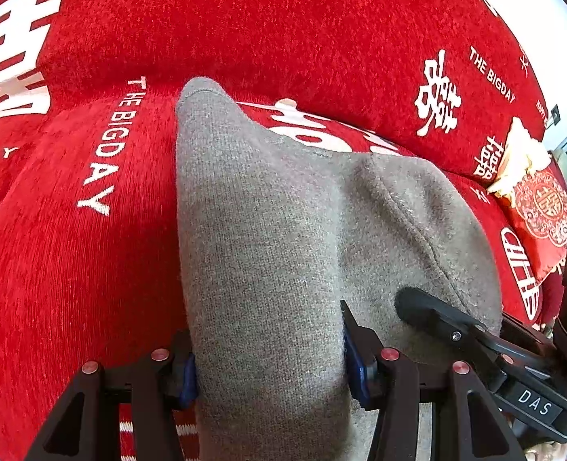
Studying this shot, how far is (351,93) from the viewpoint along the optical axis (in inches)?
14.26

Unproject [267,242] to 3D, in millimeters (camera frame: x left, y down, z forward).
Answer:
(6, 5, 94)

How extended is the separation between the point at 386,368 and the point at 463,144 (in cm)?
67.5

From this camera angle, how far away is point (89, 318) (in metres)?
0.115

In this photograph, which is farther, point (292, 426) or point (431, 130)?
point (431, 130)

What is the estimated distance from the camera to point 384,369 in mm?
69

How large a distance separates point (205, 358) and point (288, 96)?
0.397m

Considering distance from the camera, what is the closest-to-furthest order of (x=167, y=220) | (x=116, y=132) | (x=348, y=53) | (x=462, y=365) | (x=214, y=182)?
(x=462, y=365), (x=214, y=182), (x=167, y=220), (x=116, y=132), (x=348, y=53)

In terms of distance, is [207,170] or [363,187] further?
[363,187]

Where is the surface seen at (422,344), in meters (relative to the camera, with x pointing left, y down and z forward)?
(-0.080, 0.064, 0.116)

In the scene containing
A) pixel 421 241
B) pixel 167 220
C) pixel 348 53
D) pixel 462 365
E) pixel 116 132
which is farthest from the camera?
pixel 348 53

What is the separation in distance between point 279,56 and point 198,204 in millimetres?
313

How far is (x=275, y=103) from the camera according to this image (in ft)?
1.252

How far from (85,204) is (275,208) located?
0.170 m

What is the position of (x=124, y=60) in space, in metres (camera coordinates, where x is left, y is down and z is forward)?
(0.223, -0.247, 0.239)

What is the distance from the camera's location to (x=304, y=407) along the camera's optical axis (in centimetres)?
6.9

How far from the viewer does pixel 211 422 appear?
0.069 meters

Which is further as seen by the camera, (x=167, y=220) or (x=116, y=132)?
(x=116, y=132)

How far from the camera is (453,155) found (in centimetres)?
51.6

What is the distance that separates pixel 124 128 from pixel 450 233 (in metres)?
0.338

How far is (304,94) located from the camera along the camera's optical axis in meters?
0.366

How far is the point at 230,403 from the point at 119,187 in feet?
0.633

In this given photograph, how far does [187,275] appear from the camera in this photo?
94 millimetres
